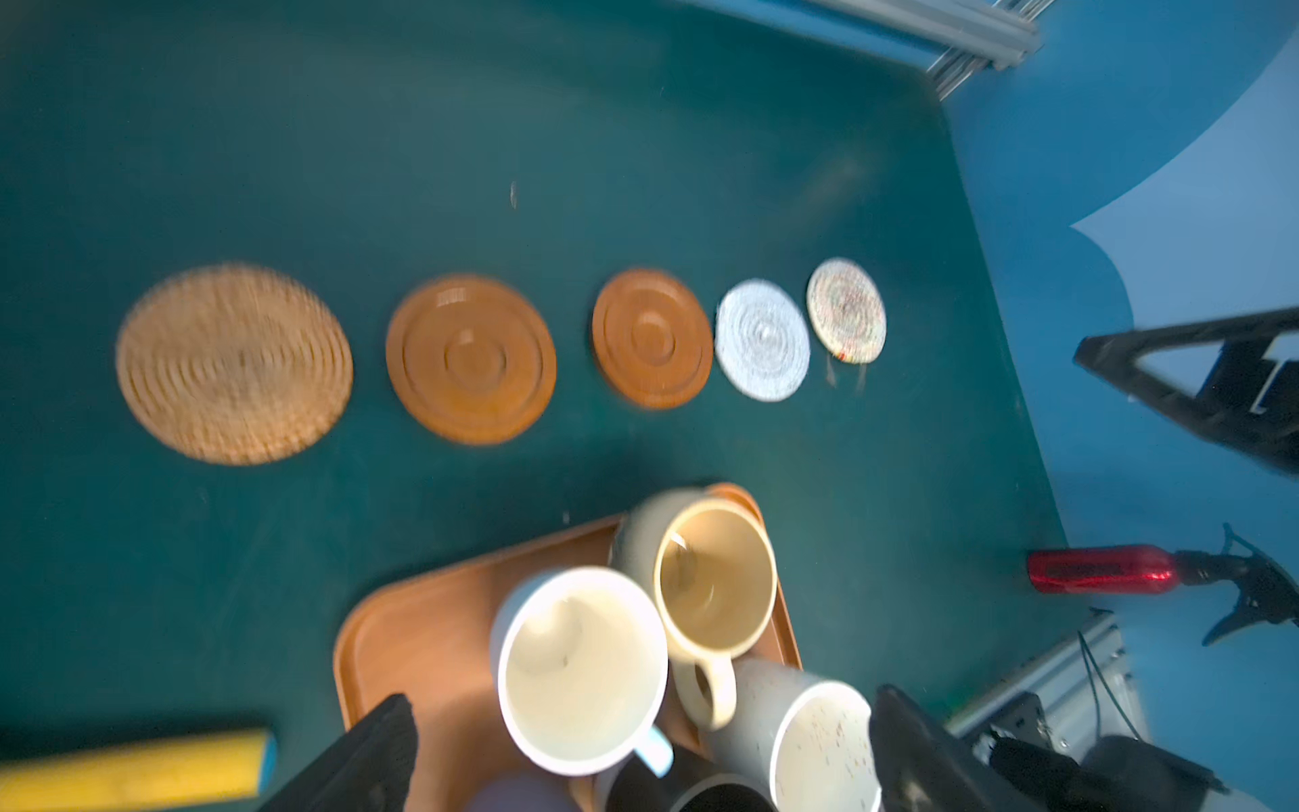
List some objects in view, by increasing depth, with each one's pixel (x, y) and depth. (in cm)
- brown wooden coaster: [232, 363], 25.4 cm
- brown tray: [424, 638], 27.3 cm
- white mug: [578, 655], 28.1 cm
- brown wooden coaster: [469, 357], 30.4 cm
- beige mug: [705, 561], 31.8 cm
- white mug: [802, 735], 31.8 cm
- brown wooden coaster: [653, 340], 36.3 cm
- white round coaster: [762, 340], 41.0 cm
- white round coaster: [846, 310], 46.1 cm

